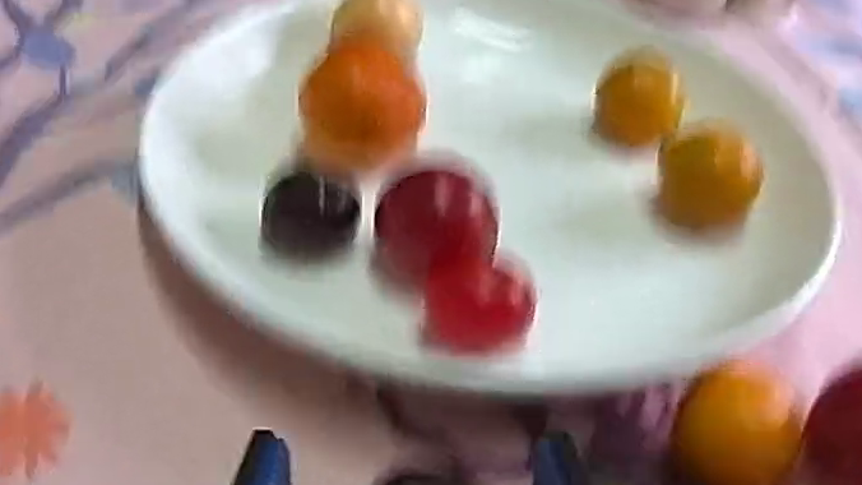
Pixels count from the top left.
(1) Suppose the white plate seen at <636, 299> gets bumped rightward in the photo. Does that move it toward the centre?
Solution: no
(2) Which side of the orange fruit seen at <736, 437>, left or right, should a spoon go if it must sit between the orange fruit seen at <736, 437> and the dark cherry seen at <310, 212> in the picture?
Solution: left
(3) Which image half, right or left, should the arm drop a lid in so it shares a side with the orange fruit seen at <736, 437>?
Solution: right
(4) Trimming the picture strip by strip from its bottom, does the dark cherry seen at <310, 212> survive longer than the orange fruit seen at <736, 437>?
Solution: yes
